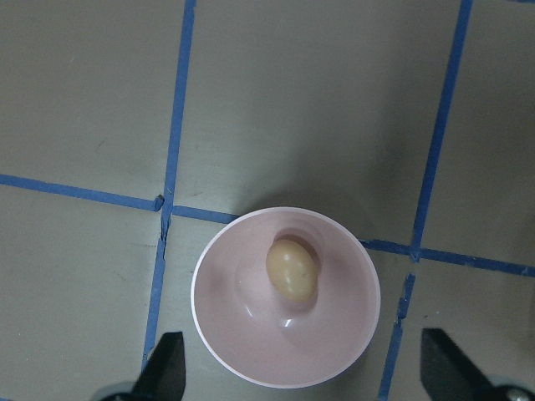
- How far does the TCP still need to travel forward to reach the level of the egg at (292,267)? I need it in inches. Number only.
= 7.2
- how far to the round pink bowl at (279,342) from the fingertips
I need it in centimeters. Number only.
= 21.4
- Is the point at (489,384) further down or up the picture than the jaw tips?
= Down
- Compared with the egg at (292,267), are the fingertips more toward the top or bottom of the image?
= Bottom
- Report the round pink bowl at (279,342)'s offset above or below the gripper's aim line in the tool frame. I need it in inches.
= 3.7 down
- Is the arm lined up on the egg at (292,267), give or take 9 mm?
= No
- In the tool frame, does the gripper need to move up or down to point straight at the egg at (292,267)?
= down
